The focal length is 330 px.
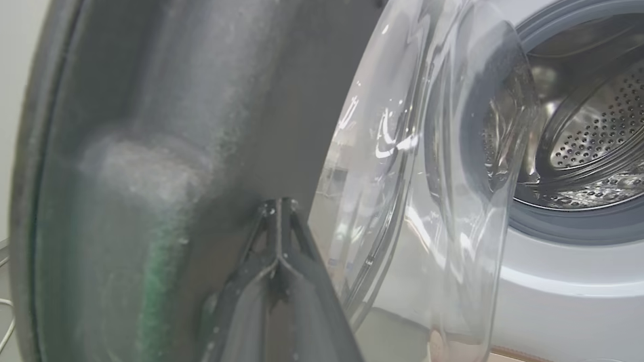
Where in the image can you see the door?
[159, 91]

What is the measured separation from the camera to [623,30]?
679mm

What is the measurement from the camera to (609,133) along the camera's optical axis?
770mm

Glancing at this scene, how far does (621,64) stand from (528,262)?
48.0 centimetres

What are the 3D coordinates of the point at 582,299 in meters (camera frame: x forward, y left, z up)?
(0.536, -0.397, -0.181)

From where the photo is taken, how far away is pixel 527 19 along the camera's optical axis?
43.2cm

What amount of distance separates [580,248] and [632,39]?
0.46 metres

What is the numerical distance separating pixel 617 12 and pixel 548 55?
1.254ft

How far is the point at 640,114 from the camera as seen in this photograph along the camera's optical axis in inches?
28.87

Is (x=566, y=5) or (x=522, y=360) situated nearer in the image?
(x=566, y=5)

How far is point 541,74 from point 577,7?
0.40 meters

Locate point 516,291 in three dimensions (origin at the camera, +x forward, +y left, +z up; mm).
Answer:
(567, -313, -180)

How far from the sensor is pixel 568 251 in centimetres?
53.0

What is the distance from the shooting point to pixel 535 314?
57.4 cm

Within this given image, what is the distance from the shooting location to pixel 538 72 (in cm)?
76.9

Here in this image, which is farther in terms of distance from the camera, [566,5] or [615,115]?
[615,115]

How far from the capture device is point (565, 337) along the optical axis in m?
0.57

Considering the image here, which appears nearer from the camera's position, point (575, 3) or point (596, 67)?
point (575, 3)
